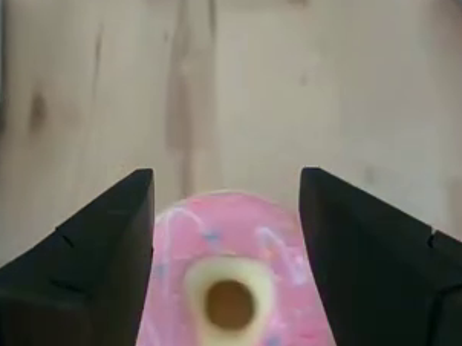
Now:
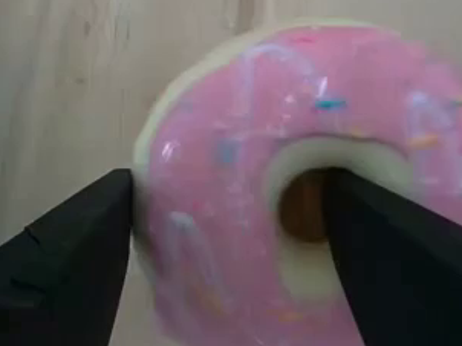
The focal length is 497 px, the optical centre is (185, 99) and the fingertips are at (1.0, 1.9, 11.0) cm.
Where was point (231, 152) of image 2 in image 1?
[161, 269]
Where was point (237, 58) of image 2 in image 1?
[164, 217]
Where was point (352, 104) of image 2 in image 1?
[225, 237]
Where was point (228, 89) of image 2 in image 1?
[159, 235]
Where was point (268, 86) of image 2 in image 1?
[178, 231]
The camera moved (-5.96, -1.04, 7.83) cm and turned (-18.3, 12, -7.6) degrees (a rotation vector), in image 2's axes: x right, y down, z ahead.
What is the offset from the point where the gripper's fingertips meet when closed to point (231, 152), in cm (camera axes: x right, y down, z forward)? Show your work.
Match in image 1: (161, 269)
Lens distortion: small
Without the rotation = (161, 269) rotated by (18.3, -12, 7.6) degrees = (46, 95)
Disparity in x = 46 - 231 = -185 px
Pixels from centre = 46 - 185 = -139 px
Depth = (focal length * move right - pixels from centre * move ahead) / disparity = (497 * (-5.96) - (-139) * 7.83) / (-185) = (-2962.12 - (-1088.37)) / (-185) = -1873.75 / (-185) = 10.1 cm
Right of the camera = (x - centre x) * depth / focal length = (231 - 185) * 10.1 / 497 = 0.9 cm
Down from the camera = (y - centre y) * depth / focal length = (152 - 99) * 10.1 / 497 = 1.1 cm
From the fingertips = (right, down, depth) - fingertips = (0.9, 1.1, 10.1) - (1.0, 1.9, 11.0) = (-0.1, -0.8, -0.9) cm
If I closed now, would that point be between the fingertips? maybe
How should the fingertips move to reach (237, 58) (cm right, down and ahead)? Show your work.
Match in image 1: (164, 217)
Lens distortion: small
Without the rotation = (164, 217) rotated by (18.3, -12, 7.6) degrees = (53, 46)
Disparity in x = 53 - 237 = -184 px
Pixels from centre = 53 - 185 = -132 px
Depth = (focal length * move right - pixels from centre * move ahead) / disparity = (497 * (-5.96) - (-132) * 7.83) / (-184) = (-2962.12 - (-1033.56)) / (-184) = -1928.56 / (-184) = 10.5 cm
Right of the camera = (x - centre x) * depth / focal length = (237 - 185) * 10.5 / 497 = 1.1 cm
Down from the camera = (y - centre y) * depth / focal length = (58 - 99) * 10.5 / 497 = -0.9 cm
From the fingertips = (right, down, depth) - fingertips = (1.1, -0.9, 10.5) - (1.0, 1.9, 11.0) = (0.1, -2.8, -0.5) cm
If I closed now, would that point be between the fingertips? no
